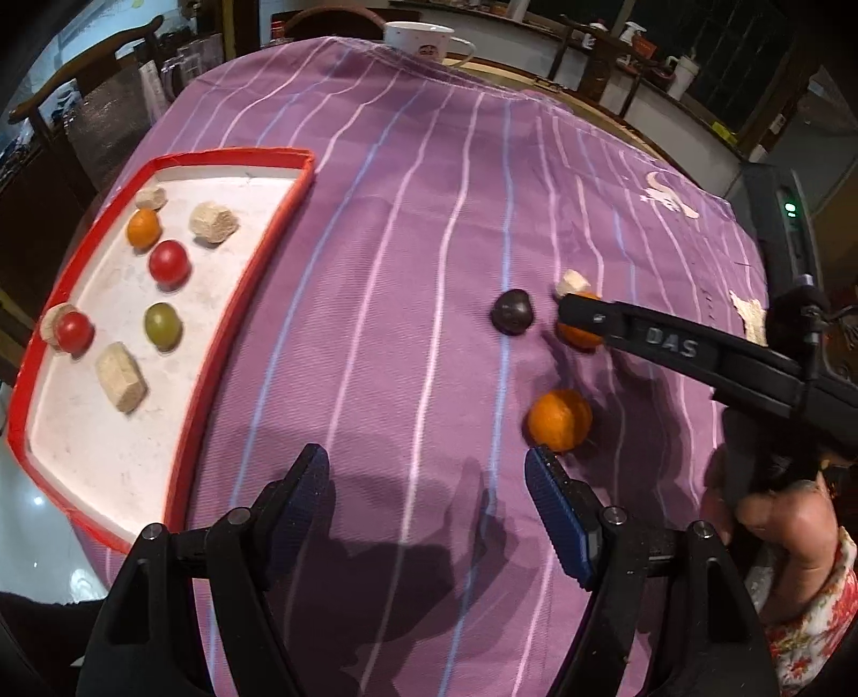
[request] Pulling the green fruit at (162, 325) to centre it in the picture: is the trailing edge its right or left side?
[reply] Left.
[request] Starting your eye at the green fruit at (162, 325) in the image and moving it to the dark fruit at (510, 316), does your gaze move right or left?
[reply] Right.
